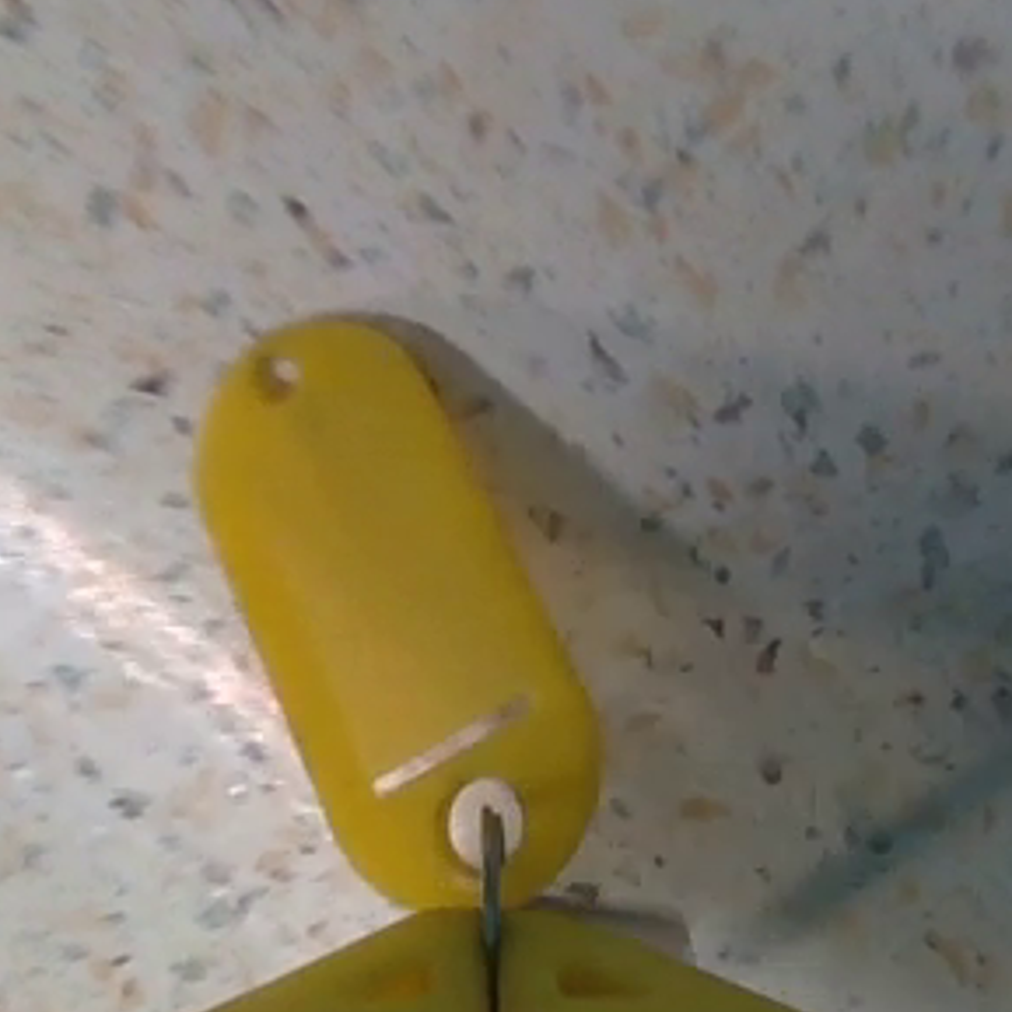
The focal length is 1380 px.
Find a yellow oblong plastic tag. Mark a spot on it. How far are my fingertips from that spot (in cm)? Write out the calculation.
Where the fingertips would meet: pixel (498, 985), depth ≈ 9.3 cm
Yellow oblong plastic tag: pixel (421, 674), depth ≈ 9.9 cm
Ahead = object depth - fingertip depth = 9.9 - 9.3 = 0.6 cm
Right of the fingertips ≈ -0.5 cm
Down from the fingertips ≈ -2.0 cm
Distance = sqrt(ahead^2 + right^2 + down^2) = sqrt(0.6^2 + (-0.5)^2 + (-2.0)^2) = 2.1 cm
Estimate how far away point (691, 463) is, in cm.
10.7
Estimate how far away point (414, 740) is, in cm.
9.8
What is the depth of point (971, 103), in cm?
9.8
